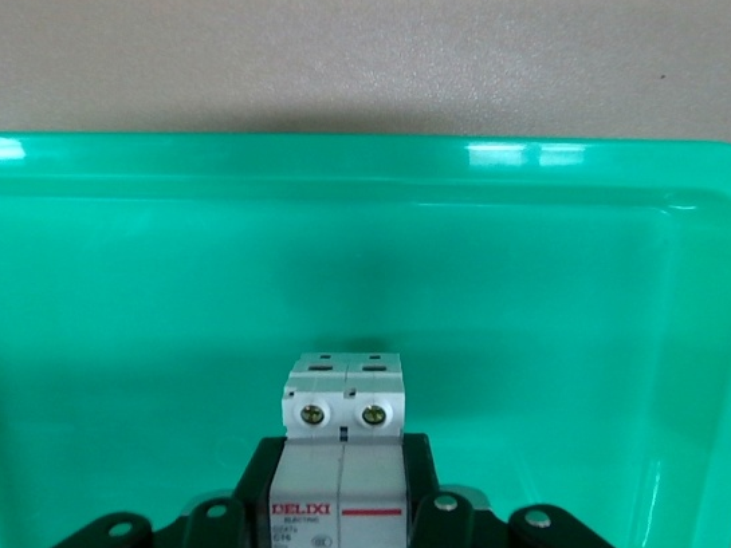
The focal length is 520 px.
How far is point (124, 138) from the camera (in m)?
0.160
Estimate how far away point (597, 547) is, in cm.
9.9
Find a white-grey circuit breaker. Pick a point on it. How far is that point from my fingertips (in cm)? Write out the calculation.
Where the fingertips would meet: at (343, 462), depth ≈ 16.4 cm
White-grey circuit breaker: at (340, 485), depth ≈ 13.6 cm
Ahead = object depth - fingertip depth = 13.6 - 16.4 = -2.8 cm
Right of the fingertips ≈ 0.1 cm
Down from the fingertips ≈ -0.4 cm
Straight-line distance = √(ahead² + right² + down²) = √((-2.8)² + 0.1² + (-0.4)²) = 2.8 cm
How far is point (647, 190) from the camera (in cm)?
17.1
